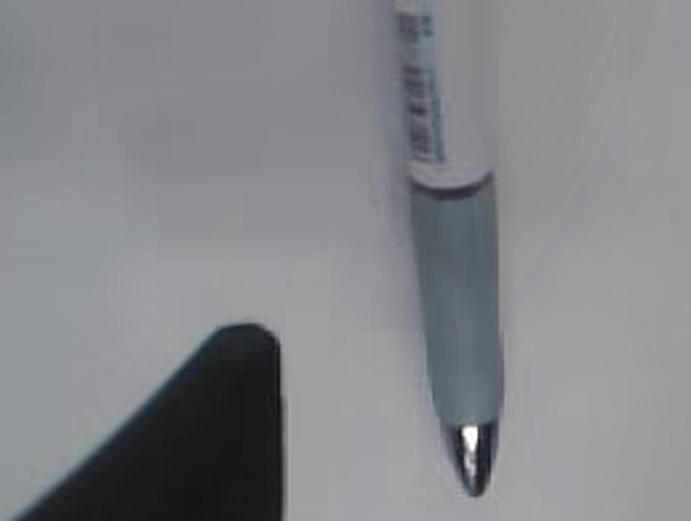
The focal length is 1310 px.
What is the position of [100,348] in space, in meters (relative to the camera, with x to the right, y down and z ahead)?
(-0.034, 0.012, 0.194)

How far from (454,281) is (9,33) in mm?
67

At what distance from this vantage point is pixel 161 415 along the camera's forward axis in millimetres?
104

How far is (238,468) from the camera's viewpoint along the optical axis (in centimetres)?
10.6

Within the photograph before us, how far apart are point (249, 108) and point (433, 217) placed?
1.13 inches

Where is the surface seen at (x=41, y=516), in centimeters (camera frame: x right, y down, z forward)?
(-1.9, 1.6, 9.2)

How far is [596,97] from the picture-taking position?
18.1cm

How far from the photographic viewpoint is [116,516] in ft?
0.298

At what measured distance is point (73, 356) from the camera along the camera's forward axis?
0.194m

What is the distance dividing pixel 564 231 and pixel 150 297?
2.34 inches

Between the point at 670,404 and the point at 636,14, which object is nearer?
the point at 636,14

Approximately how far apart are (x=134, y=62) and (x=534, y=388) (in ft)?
0.262

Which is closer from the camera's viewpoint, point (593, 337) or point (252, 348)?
point (252, 348)

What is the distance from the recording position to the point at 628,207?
191mm

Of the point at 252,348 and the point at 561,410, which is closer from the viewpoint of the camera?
the point at 252,348

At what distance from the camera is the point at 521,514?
219mm

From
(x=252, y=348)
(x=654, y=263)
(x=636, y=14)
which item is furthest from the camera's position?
(x=654, y=263)

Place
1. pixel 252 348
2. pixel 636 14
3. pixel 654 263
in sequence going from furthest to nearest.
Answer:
pixel 654 263 > pixel 636 14 > pixel 252 348

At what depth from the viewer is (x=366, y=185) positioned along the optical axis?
0.185 metres

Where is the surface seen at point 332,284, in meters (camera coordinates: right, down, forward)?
(-0.002, 0.003, 0.193)

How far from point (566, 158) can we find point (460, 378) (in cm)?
3.5

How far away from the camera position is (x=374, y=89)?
0.178 m
